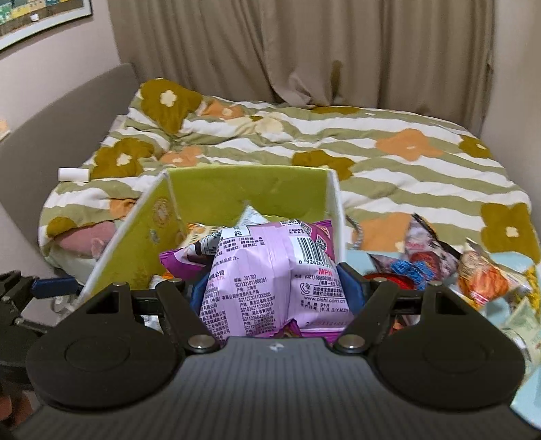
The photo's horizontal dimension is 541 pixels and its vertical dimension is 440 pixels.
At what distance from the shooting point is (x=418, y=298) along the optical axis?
0.079 meters

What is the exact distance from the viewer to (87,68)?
0.931 m

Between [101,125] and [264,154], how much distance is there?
2.891ft

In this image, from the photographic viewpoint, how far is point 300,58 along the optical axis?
1054 millimetres

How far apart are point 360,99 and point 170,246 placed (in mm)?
1209

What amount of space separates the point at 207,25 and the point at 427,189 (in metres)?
1.277

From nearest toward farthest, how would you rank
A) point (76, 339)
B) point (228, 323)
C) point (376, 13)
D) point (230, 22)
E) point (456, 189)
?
1. point (76, 339)
2. point (228, 323)
3. point (456, 189)
4. point (376, 13)
5. point (230, 22)

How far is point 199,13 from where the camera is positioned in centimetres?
96.8

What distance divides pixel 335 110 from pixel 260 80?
44.8 centimetres

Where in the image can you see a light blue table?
(531, 397)

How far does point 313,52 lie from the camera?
1.020 m

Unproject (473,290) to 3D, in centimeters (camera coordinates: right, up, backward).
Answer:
(24.5, -9.0, -22.8)

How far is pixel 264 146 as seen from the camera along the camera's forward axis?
938 millimetres

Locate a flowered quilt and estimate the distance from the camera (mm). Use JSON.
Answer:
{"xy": [391, 161], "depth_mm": 788}

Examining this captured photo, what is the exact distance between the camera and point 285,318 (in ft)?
0.366

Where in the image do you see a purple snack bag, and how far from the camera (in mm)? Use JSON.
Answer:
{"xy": [272, 270], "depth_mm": 110}

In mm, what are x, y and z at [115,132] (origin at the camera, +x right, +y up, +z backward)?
(-741, 407, -996)

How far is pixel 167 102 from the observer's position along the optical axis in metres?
0.971

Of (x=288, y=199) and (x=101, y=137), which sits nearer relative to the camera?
(x=288, y=199)

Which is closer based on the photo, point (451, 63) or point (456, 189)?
point (456, 189)
